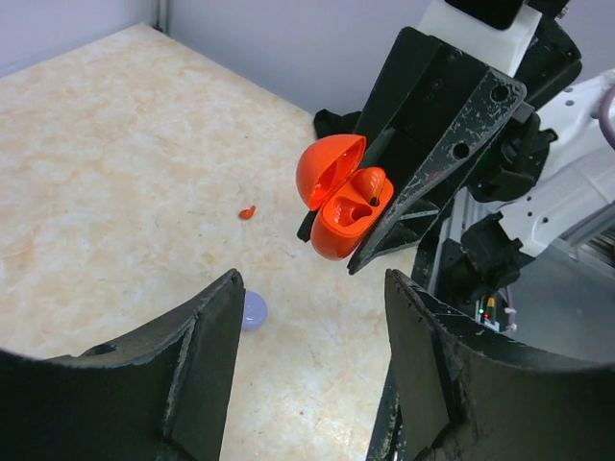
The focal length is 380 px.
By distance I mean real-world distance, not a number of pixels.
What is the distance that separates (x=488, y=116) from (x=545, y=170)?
0.19 metres

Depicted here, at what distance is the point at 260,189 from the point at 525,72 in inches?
16.77

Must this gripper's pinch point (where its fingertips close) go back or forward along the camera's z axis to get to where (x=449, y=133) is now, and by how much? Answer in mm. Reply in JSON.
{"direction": "forward", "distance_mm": 34}

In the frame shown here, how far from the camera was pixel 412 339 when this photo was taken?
104mm

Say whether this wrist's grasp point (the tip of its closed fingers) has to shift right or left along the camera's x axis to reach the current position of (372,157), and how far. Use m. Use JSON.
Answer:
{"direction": "right", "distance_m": 0.032}

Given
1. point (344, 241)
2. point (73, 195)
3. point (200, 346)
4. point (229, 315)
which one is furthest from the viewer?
point (73, 195)

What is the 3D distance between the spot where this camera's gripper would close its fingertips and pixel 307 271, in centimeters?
39.2

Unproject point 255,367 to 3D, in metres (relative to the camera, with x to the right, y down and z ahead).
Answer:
(-0.066, 0.157, 0.431)

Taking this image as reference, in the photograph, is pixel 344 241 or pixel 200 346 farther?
pixel 344 241

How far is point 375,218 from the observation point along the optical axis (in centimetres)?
16.1

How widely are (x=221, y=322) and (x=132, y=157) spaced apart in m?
0.53

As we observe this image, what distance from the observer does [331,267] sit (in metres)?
0.56

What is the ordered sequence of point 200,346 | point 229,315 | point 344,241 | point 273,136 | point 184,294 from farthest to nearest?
point 273,136 → point 184,294 → point 344,241 → point 229,315 → point 200,346

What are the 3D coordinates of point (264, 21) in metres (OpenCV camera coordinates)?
(-0.096, -0.423, 0.753)

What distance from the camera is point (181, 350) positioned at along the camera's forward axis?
3.10 inches

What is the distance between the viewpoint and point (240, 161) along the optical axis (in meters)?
0.63

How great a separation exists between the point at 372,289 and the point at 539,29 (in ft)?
1.30

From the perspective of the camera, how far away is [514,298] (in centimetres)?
64.6

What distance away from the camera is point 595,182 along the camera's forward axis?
0.42 metres

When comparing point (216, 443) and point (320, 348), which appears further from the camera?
point (320, 348)

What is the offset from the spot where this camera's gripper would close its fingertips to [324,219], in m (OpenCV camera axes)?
(0.004, -0.024, 0.000)

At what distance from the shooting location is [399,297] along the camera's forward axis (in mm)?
122

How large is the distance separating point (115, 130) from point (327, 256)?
1.794 ft

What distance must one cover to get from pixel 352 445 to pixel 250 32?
76.8cm

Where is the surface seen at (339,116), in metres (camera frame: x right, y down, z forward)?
(0.055, -0.232, 0.762)

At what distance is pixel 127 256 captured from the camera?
18.09 inches
